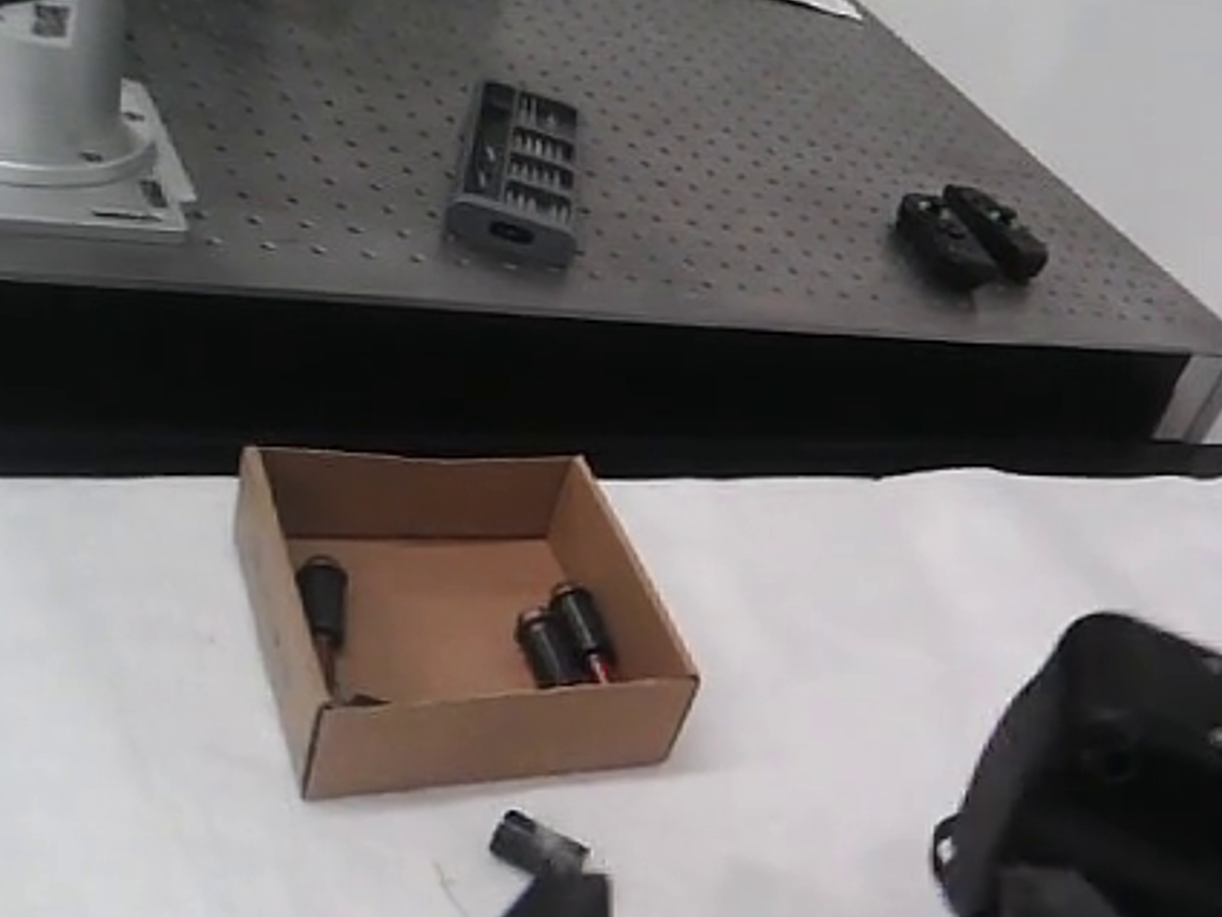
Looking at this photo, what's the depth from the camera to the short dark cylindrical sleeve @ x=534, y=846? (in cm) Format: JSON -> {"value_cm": 52.6}
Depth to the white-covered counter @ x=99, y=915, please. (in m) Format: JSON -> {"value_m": 0.461}
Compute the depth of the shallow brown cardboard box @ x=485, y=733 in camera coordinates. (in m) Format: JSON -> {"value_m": 0.531}
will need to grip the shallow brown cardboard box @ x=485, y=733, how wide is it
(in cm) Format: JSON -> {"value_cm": 15.9}
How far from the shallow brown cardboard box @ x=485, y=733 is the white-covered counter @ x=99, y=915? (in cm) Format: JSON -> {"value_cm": 13.9}
